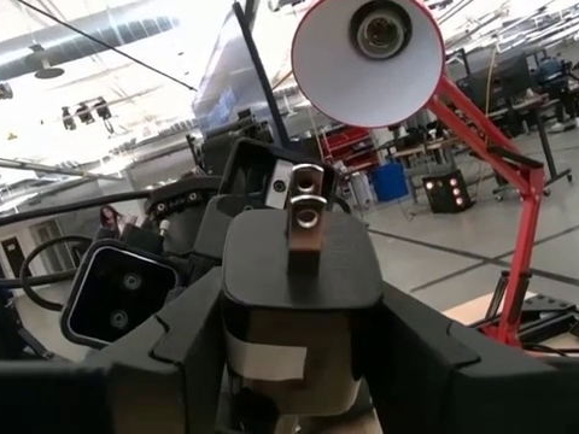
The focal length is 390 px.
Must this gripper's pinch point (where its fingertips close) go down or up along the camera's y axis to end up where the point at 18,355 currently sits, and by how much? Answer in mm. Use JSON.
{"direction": "down", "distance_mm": 148}

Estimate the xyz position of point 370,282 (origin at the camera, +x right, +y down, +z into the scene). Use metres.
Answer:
(0.016, 0.013, 0.082)

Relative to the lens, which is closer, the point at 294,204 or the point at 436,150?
the point at 294,204

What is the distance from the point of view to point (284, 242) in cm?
8.7

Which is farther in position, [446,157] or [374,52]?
[446,157]

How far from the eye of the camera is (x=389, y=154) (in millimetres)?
5626

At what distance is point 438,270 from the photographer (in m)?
3.441

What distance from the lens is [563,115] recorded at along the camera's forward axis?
17.186 ft

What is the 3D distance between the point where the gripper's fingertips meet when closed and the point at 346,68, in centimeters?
29.8

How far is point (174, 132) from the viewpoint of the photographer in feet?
15.063

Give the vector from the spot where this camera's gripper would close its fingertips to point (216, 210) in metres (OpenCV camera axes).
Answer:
(-0.032, -0.022, 0.057)

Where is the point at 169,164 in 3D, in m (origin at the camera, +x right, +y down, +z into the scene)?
(-1.459, -0.635, 4.660)

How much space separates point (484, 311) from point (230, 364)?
716mm

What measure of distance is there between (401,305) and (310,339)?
21 millimetres

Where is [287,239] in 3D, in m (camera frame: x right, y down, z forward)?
(-0.001, 0.005, 0.085)

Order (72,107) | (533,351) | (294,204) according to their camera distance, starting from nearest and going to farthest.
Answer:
(294,204), (533,351), (72,107)

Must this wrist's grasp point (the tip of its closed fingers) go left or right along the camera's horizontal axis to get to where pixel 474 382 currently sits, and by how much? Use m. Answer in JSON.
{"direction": "right", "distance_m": 0.025}

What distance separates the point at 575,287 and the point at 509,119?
3028mm

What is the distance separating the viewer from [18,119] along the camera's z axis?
150.92 inches

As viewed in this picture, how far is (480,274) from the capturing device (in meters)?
3.141

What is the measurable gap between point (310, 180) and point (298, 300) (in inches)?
1.02

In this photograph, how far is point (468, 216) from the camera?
4580mm

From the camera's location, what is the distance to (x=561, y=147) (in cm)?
548.2

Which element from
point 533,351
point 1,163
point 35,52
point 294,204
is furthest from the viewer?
point 1,163

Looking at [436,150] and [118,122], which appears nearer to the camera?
[118,122]

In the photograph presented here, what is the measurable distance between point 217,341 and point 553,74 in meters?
6.231

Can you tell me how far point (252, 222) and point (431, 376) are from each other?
0.155 feet
